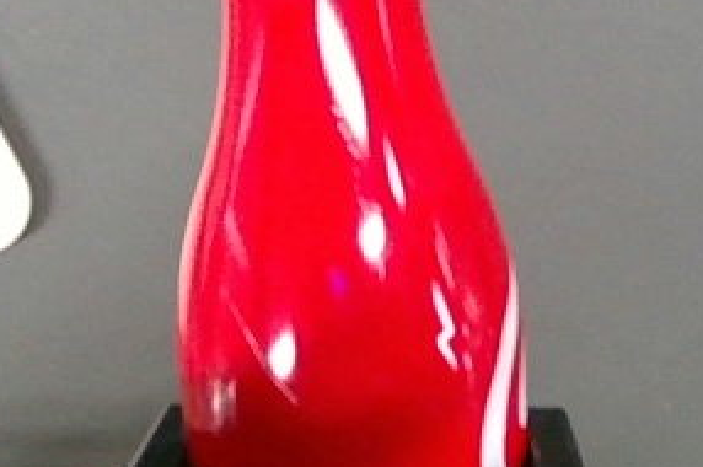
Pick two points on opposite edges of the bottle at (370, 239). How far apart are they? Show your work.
Actual size ≈ 4.4 cm
Endpoints: (185, 239), (502, 239)
Apparent size = 502 - 185 = 317 px
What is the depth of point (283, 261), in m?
0.120
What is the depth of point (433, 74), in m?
0.132
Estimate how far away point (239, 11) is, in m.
0.128
